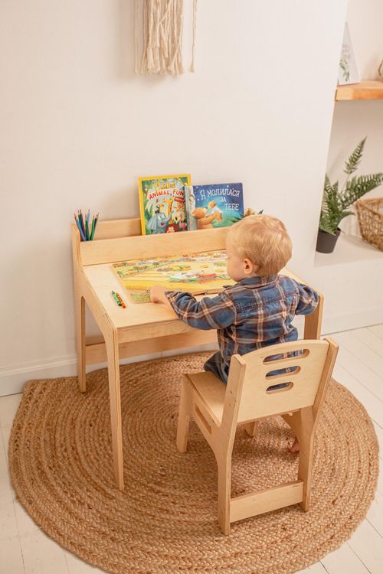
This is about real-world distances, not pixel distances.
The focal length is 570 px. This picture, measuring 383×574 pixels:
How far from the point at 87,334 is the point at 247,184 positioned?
0.90m

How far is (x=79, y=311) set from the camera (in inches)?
85.7

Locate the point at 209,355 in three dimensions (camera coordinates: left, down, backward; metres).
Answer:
(-0.08, 0.31, -2.58)

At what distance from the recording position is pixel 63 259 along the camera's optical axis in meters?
2.18

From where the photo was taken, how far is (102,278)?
6.41 feet

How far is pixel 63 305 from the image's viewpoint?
7.41 feet

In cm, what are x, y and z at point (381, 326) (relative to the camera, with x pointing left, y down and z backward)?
(-97, 20, -291)

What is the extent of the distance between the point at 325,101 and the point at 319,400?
1288 millimetres

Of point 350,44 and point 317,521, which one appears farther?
point 350,44

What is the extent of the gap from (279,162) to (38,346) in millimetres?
1234

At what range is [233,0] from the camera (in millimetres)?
2023

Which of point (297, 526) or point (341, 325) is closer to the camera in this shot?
point (297, 526)

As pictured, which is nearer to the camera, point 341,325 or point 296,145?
point 296,145

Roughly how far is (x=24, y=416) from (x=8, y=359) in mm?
244

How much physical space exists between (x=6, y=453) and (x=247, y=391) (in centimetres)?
97

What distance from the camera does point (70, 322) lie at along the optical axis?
7.54 feet

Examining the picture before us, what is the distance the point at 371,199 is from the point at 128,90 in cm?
150

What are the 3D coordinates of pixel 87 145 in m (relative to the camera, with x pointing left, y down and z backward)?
(0.37, -0.50, -2.03)

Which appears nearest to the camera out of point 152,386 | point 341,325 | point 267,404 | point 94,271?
point 267,404

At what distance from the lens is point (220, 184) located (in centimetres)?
225

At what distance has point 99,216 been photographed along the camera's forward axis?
2.15 metres

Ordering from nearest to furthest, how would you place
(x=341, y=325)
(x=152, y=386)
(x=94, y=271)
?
(x=94, y=271) → (x=152, y=386) → (x=341, y=325)

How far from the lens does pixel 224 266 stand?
2.04 metres
